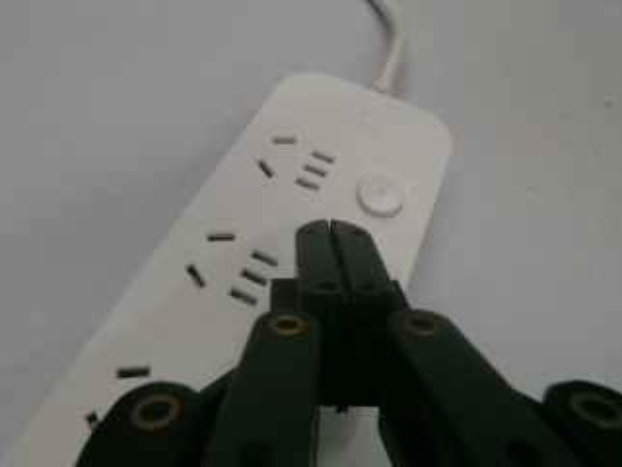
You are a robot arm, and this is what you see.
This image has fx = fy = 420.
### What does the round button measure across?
Roughly 0.014 m.

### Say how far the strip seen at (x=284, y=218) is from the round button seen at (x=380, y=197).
Roughly 0.030 m.

